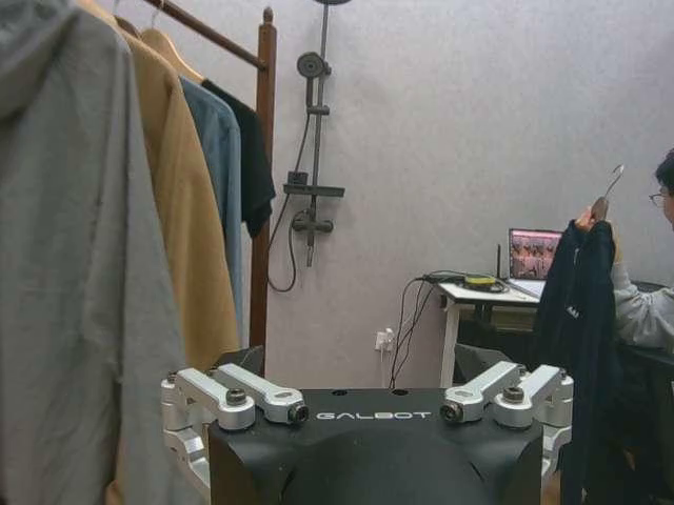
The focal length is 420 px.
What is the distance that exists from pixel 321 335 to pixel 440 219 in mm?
821

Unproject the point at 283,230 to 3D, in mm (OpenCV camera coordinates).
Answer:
(-265, -131, 2025)

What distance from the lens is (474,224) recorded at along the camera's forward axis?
2039 mm

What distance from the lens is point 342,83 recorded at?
76.89 inches

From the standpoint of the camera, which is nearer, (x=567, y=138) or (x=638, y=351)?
(x=638, y=351)

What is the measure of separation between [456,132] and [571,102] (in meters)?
0.568

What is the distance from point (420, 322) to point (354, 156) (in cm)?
87.7

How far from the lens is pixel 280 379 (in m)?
2.055

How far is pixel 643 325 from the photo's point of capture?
1.097 meters

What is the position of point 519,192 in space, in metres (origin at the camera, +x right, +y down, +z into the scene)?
(0.883, -0.322, 2.023)

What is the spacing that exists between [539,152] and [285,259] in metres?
1.335

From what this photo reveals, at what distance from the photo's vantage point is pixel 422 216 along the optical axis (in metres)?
2.030

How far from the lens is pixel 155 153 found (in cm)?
53.7

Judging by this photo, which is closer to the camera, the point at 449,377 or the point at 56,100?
the point at 56,100

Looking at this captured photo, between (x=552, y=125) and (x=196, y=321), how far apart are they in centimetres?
200.6

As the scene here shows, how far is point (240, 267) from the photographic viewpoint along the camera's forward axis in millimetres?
713

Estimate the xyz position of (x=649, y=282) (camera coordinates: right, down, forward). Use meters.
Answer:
(1.545, 0.122, 2.054)

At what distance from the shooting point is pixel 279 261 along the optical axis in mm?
2044

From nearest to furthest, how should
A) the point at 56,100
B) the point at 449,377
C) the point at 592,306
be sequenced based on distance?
the point at 56,100 < the point at 592,306 < the point at 449,377

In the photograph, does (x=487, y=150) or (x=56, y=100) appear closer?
(x=56, y=100)

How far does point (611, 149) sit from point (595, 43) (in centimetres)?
50.3

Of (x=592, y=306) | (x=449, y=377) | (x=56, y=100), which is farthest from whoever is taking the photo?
(x=449, y=377)

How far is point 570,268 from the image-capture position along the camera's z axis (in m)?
1.083
